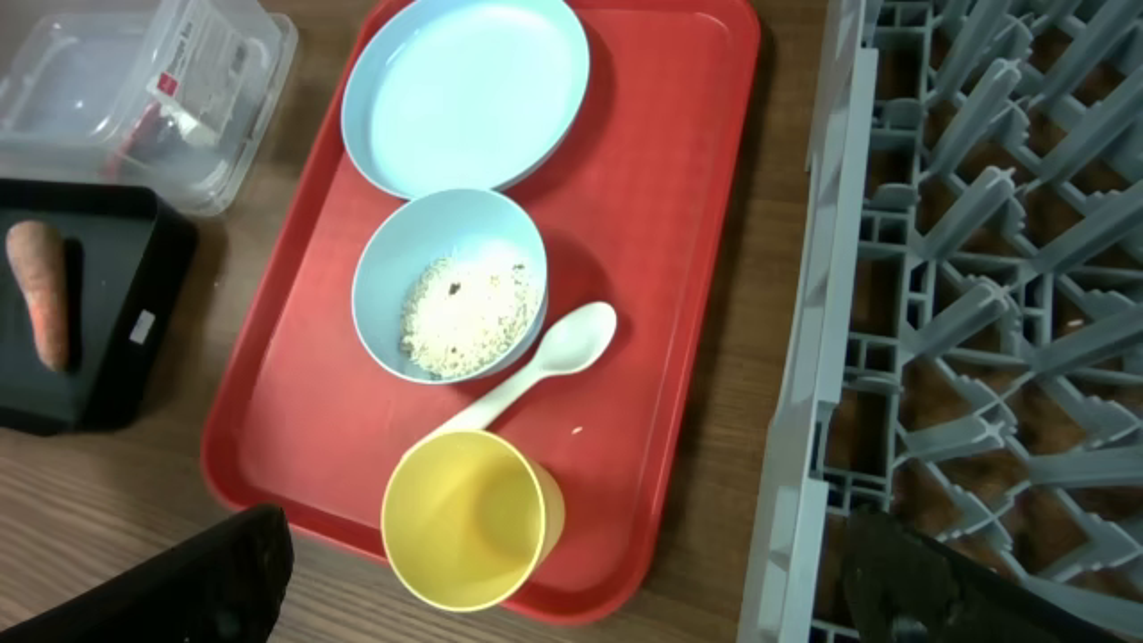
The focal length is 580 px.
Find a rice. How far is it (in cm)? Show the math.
Location: (474, 297)
Edges: (469, 261), (469, 374)
Size in pixels = 374 - 261 = 113 px
Physical size ≈ 7.3 cm
Depth = focal length × physical size / size in pixels = 580 × 7.3 / 113 = 37.5 cm
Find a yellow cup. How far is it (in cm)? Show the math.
Location: (474, 501)
Edges: (409, 588), (519, 451)
Size in pixels = √((519 - 409)² + (588 - 451)²) = 176 px
Physical size ≈ 8.9 cm
Depth = focal length × physical size / size in pixels = 580 × 8.9 / 176 = 29.3 cm
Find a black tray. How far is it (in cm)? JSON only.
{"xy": [129, 238], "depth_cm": 46.5}
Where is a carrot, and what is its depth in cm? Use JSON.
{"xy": [33, 238], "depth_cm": 45.2}
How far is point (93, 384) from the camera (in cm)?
38.4
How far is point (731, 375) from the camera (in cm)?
32.5
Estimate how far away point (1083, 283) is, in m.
0.29
